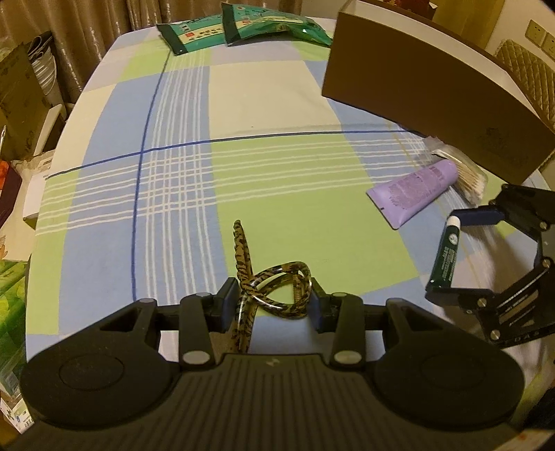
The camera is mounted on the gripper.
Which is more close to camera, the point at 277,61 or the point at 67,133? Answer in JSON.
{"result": "point at 67,133"}

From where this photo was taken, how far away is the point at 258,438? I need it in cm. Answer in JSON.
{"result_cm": 3.6}

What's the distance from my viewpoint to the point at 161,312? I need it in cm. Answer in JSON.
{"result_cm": 9.1}

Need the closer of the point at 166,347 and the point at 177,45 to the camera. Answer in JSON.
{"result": "point at 166,347"}

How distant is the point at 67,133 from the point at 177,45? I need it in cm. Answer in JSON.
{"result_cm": 23.4}

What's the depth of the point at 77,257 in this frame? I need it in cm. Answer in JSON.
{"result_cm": 17.1}

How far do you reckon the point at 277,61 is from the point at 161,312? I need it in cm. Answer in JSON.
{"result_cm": 37.6}

